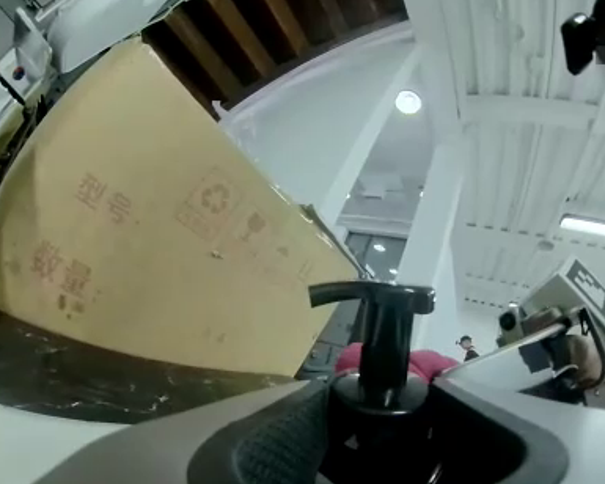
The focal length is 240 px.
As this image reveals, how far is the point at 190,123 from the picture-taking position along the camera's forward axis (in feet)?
0.794

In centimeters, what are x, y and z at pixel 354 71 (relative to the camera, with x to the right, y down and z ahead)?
(25.1, -105.2, 128.9)

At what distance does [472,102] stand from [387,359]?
2.118m

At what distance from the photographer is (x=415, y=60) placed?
1160mm

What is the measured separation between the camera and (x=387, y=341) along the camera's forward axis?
0.259 ft

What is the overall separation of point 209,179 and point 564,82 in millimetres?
2197

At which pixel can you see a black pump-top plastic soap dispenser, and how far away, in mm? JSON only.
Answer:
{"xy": [368, 354], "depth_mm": 82}

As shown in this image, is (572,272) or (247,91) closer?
(572,272)

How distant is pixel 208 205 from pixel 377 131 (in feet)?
2.985

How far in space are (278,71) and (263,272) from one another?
1732mm

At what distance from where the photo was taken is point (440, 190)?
1.509m

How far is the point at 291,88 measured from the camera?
1.692m

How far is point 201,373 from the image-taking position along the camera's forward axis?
0.283 m

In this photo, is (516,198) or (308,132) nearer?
(308,132)

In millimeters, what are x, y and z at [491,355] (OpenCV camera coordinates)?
(106, 67, 97)

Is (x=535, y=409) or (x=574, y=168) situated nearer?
(x=535, y=409)

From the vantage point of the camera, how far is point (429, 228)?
1.403m

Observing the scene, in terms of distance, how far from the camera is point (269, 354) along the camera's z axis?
0.387m
